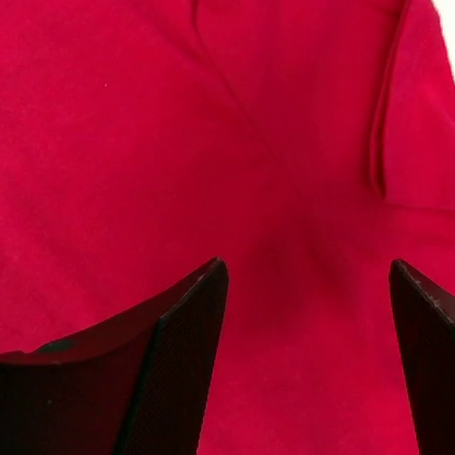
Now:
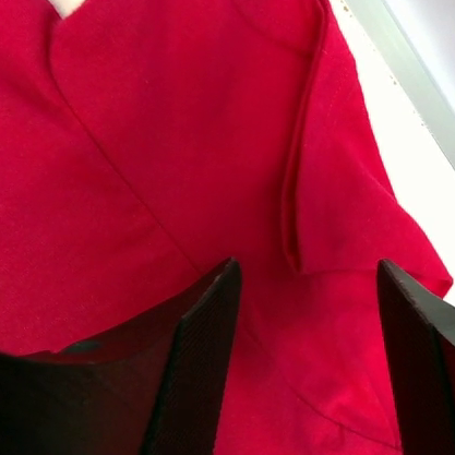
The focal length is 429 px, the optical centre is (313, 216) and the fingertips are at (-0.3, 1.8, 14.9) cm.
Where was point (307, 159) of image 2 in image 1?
[393, 104]
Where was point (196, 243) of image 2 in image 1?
[297, 170]
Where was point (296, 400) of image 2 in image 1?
[380, 327]
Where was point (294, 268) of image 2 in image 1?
[381, 198]
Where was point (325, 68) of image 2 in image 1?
[411, 23]
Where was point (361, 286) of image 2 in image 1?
[442, 224]
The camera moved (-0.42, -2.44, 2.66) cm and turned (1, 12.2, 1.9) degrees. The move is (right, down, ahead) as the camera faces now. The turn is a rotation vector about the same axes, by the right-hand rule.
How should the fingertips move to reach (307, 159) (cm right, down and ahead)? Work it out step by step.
In image 1: (393, 104)
Lens distortion: small
With the camera's turn undone = (393, 104) rotated by (-1, -12.2, -1.9) degrees = (297, 113)
Parallax in y = 113 - 159 = -46 px
Pixels from centre = 113 - 216 = -103 px
Depth = (focal length × move down - pixels from centre × move ahead) / parallax = (429 × (-2.44) - (-103) × 2.66) / (-46) = (-1046.76 - (-273.98)) / (-46) = -772.78 / (-46) = 16.8 cm
Right of the camera = (x - centre x) × depth / focal length = (307 - 313) × 16.8 / 429 = -0.2 cm
Down from the camera = (y - centre y) × depth / focal length = (159 - 216) × 16.8 / 429 = -2.2 cm
From the fingertips = (right, down, depth) - fingertips = (-0.2, -2.2, 16.8) - (-0.3, 1.8, 14.9) = (0.1, -4.0, 1.9) cm
Between the fingers? no
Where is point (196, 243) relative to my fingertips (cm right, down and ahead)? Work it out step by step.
In image 1: (297, 170)
Lens distortion: small
With the camera's turn undone = (297, 170) rotated by (-1, -12.2, -1.9) degrees = (202, 178)
Parallax in y = 178 - 243 = -65 px
Pixels from centre = 178 - 216 = -38 px
Depth = (focal length × move down - pixels from centre × move ahead) / parallax = (429 × (-2.44) - (-38) × 2.66) / (-65) = (-1046.76 - (-101.08)) / (-65) = -945.68 / (-65) = 14.5 cm
Right of the camera = (x - centre x) × depth / focal length = (196 - 313) × 14.5 / 429 = -4.0 cm
Down from the camera = (y - centre y) × depth / focal length = (243 - 216) × 14.5 / 429 = 0.9 cm
From the fingertips = (right, down, depth) - fingertips = (-4.0, 0.9, 14.5) - (-0.3, 1.8, 14.9) = (-3.7, -0.9, -0.4) cm
Between the fingers? maybe
